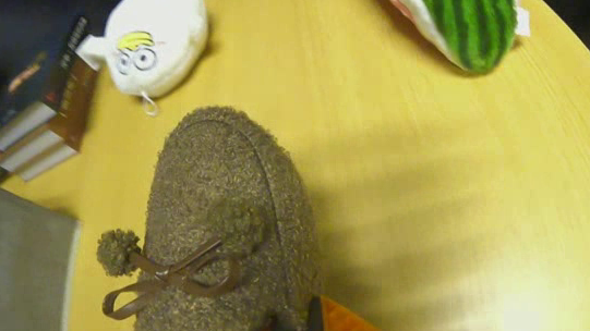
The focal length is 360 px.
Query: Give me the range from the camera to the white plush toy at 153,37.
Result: 39.7 cm
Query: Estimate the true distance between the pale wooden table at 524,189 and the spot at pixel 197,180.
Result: 24.3 cm
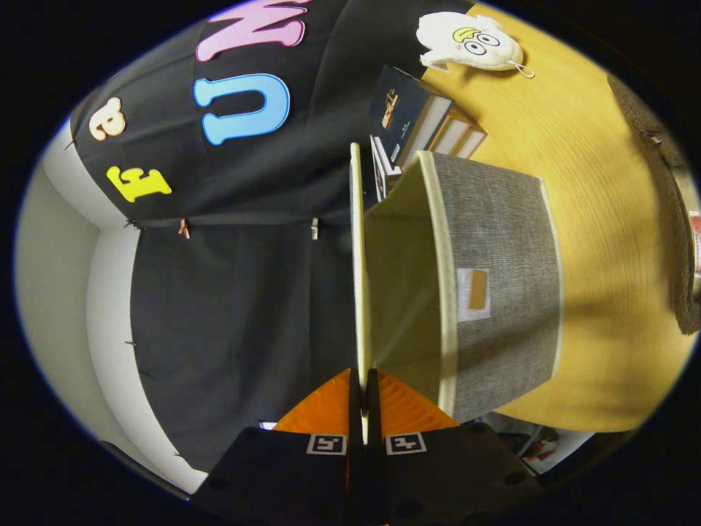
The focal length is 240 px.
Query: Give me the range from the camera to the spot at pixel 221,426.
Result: 74.9 cm
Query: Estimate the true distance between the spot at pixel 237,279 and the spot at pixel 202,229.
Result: 38.6 cm
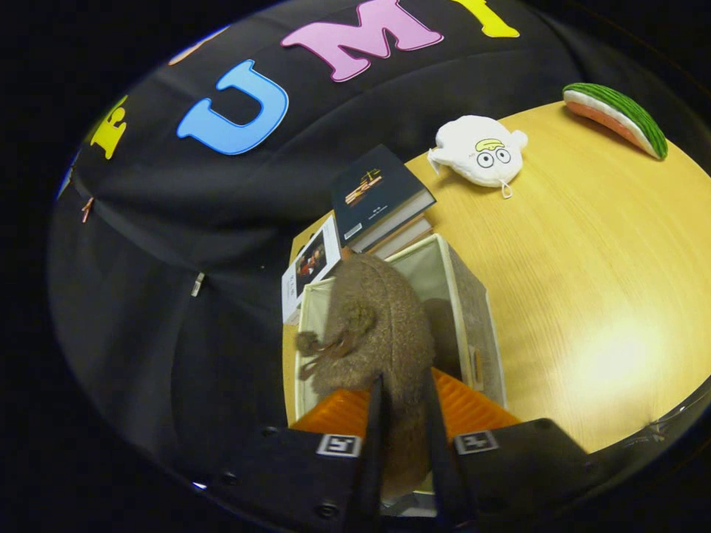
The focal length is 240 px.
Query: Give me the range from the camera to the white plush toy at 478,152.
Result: 33.3 cm
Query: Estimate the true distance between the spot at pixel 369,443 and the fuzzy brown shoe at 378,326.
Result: 8.3 cm
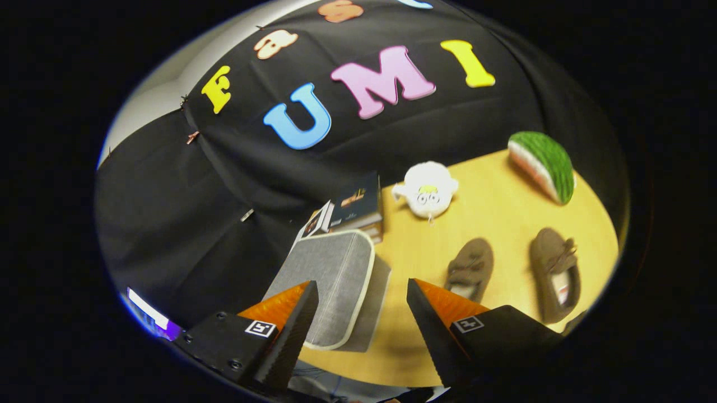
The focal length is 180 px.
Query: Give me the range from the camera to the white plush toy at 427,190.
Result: 48.7 cm
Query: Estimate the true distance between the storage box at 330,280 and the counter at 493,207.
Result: 45.3 cm
